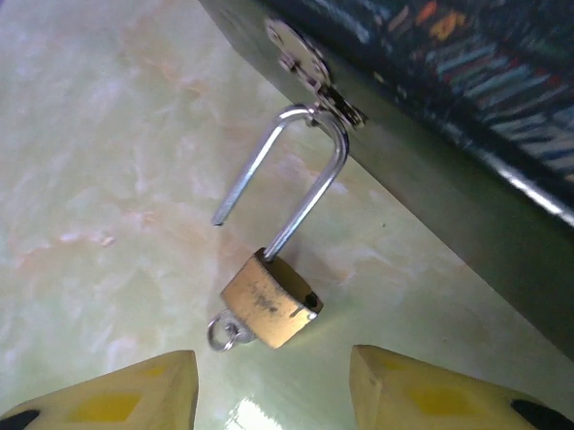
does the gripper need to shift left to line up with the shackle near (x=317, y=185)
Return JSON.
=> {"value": false}
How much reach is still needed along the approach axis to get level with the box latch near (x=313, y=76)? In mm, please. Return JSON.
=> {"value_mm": 22}
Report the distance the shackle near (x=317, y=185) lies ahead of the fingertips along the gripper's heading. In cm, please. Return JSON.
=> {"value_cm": 3.9}
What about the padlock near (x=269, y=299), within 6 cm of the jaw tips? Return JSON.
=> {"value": true}
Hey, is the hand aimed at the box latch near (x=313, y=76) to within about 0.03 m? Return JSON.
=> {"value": false}
